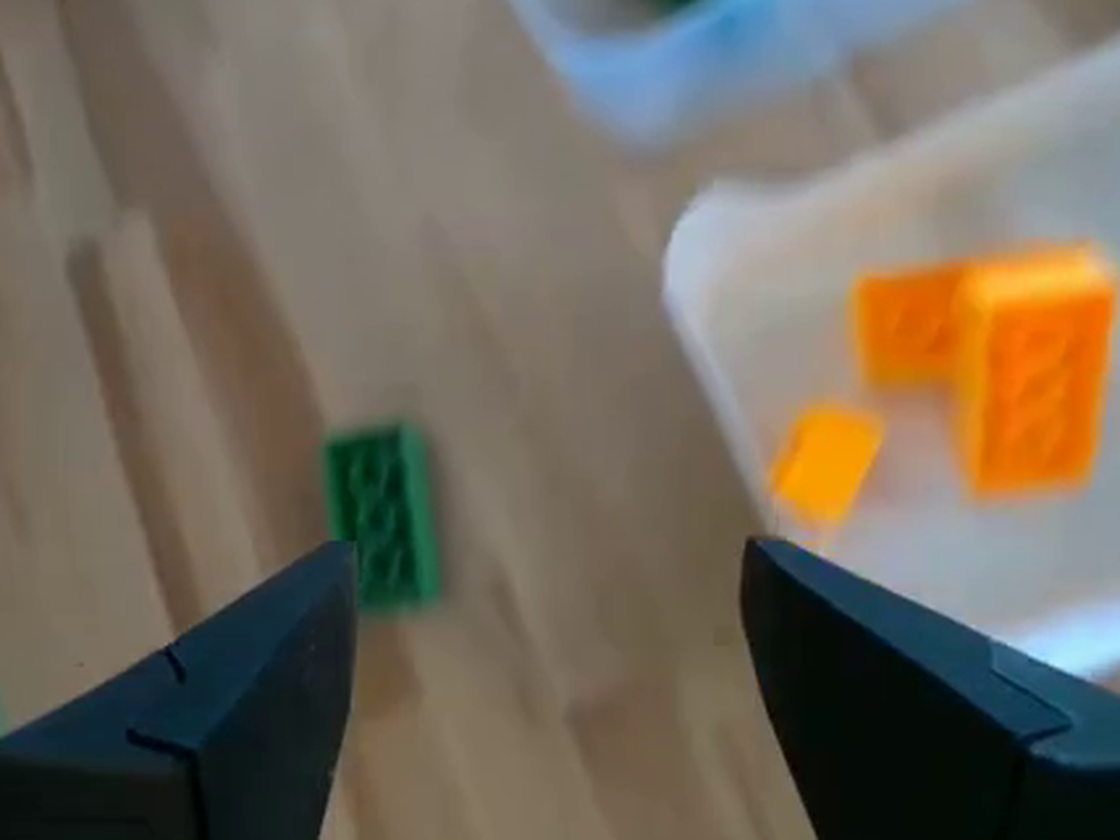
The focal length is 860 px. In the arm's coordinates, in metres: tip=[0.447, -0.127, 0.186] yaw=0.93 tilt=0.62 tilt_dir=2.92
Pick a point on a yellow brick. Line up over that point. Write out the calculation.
Yellow brick: at (832, 450)
Going straight down, the gripper lands at: (663, 589)
Offset right in the picture ≈ 0.052 m
Offset up in the picture ≈ 0.040 m
Picture right, in the arm's axes = (cos(yaw), sin(yaw)) = (cos(0.93), sin(0.93)) = (0.598, 0.802)
Picture up, in the arm's axes = (-sin(yaw), cos(yaw)) = (-0.802, 0.598)
Move = offset right × picture right + offset up × picture up = 0.052 × (0.598, 0.802) + 0.040 × (-0.802, 0.598) = (-0.001, 0.066) m
Target = tip + move = (0.447, -0.127) + (-0.001, 0.066) = (0.446, -0.061) m
Distance to move = √((-0.001)² + 0.066²) = 0.066 m
Lined up already (within 0.02 m)? 0.066 ≥ 0.02, so no
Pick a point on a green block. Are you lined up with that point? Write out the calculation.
Green block: at (376, 481)
Going straight down, the gripper lands at: (663, 589)
Offset right in the picture ≈ -0.096 m
Offset up in the picture ≈ 0.037 m
Picture right, in the arm's axes = (cos(yaw), sin(yaw)) = (cos(0.93), sin(0.93)) = (0.598, 0.802)
Picture up, in the arm's axes = (-sin(yaw), cos(yaw)) = (-0.802, 0.598)
Move = offset right × picture right + offset up × picture up = -0.096 × (0.598, 0.802) + 0.037 × (-0.802, 0.598) = (-0.087, -0.055) m
Target = tip + move = (0.447, -0.127) + (-0.087, -0.055) = (0.360, -0.182) m
Distance to move = √((-0.087)² + (-0.055)²) = 0.103 m
Lined up (within 0.02 m)? 0.103 ≥ 0.02, so no
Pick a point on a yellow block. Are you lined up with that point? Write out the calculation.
Yellow block: at (1042, 295)
Going straight down, the gripper lands at: (663, 589)
Offset right in the picture ≈ 0.102 m
Offset up in the picture ≈ 0.074 m
Picture right, in the arm's axes = (cos(yaw), sin(yaw)) = (cos(0.93), sin(0.93)) = (0.598, 0.802)
Picture up, in the arm's axes = (-sin(yaw), cos(yaw)) = (-0.802, 0.598)
Move = offset right × picture right + offset up × picture up = 0.102 × (0.598, 0.802) + 0.074 × (-0.802, 0.598) = (0.002, 0.126) m
Target = tip + move = (0.447, -0.127) + (0.002, 0.126) = (0.449, -0.001) m
Distance to move = √(0.002² + 0.126²) = 0.126 m
Lined up (within 0.02 m)? 0.126 ≥ 0.02, so no
